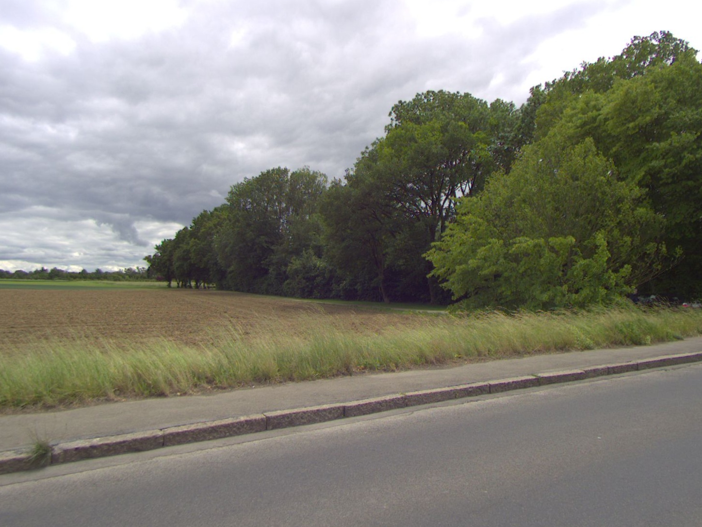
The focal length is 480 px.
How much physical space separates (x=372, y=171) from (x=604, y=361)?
41455 mm

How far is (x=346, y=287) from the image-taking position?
211 ft

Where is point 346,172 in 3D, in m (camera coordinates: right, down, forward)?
(-0.57, -9.16, 50.31)

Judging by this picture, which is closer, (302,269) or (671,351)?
(671,351)

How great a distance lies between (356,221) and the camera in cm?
5521

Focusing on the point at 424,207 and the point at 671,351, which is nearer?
the point at 671,351

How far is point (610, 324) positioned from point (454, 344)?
535cm

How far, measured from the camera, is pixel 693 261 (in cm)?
2568

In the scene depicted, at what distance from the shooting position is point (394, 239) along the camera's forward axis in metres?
44.2

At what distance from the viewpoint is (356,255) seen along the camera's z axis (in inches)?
2239

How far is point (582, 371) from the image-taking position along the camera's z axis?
8.37 m

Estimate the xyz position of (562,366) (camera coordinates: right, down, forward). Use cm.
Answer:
(350, 165, 817)

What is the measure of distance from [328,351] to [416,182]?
5051 centimetres

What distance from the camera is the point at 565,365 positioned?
27.4 ft

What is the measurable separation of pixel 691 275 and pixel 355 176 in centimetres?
3162

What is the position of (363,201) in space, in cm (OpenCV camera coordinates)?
(123, -636, 5175)

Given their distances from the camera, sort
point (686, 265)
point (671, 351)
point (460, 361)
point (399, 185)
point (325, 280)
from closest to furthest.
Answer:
point (460, 361), point (671, 351), point (686, 265), point (399, 185), point (325, 280)

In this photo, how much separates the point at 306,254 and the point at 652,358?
202ft

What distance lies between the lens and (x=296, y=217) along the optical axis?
79.0 metres

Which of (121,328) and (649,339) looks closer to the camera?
(649,339)

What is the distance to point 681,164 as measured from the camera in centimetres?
2251

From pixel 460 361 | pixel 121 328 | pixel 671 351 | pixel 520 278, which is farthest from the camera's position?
pixel 121 328

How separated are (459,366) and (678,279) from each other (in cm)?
2443
